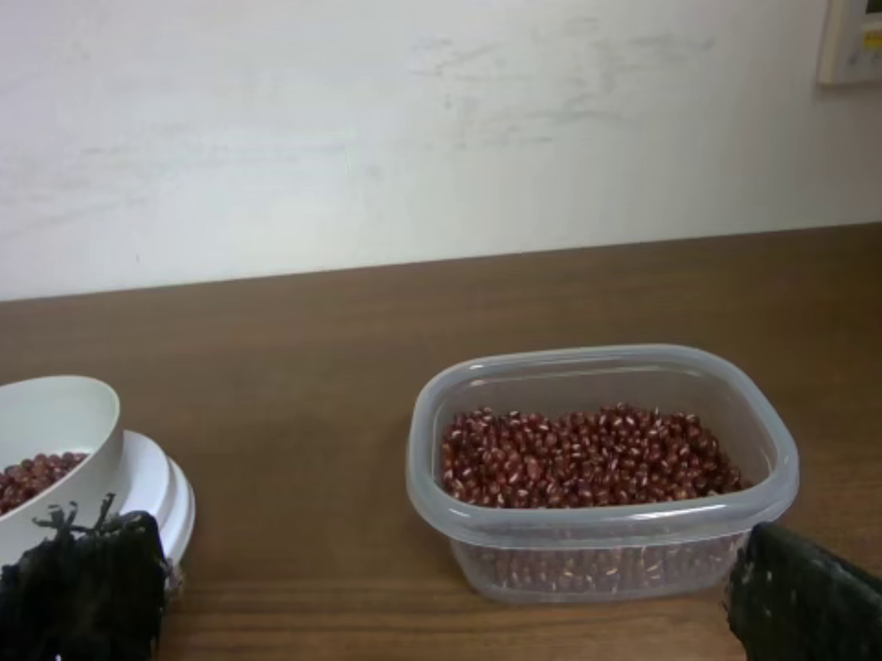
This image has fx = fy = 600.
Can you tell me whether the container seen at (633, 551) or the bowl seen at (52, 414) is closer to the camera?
The container.

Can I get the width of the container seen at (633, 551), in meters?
0.154 meters.

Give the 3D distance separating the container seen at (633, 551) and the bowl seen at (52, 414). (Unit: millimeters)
307 millimeters.

